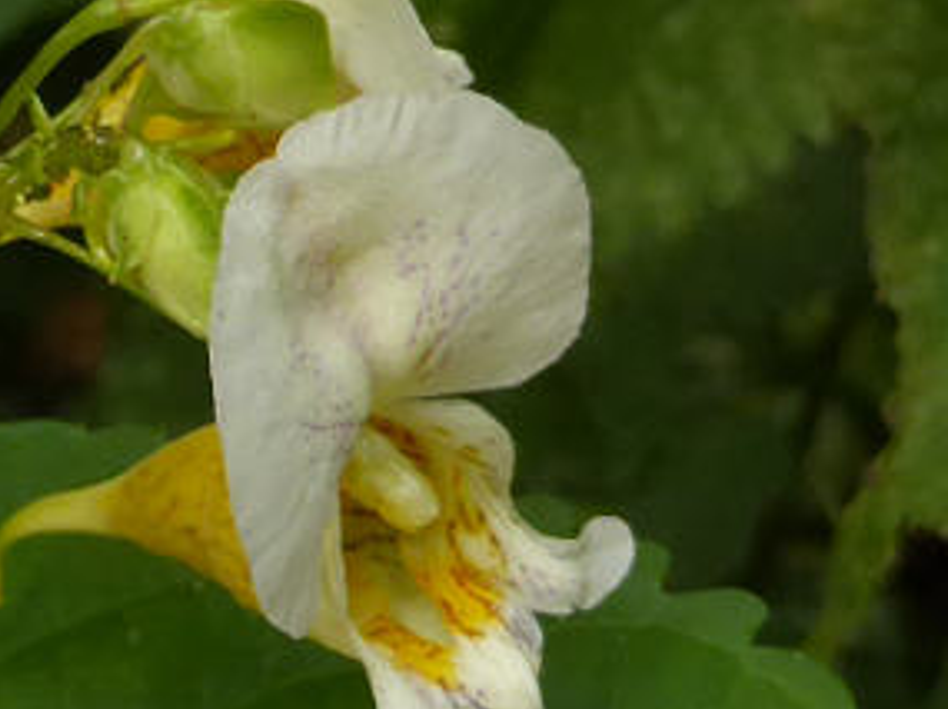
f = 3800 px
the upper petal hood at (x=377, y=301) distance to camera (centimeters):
16
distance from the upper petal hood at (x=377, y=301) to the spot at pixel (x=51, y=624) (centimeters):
3
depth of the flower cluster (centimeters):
16
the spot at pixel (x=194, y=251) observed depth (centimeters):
16
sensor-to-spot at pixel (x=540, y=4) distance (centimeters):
24
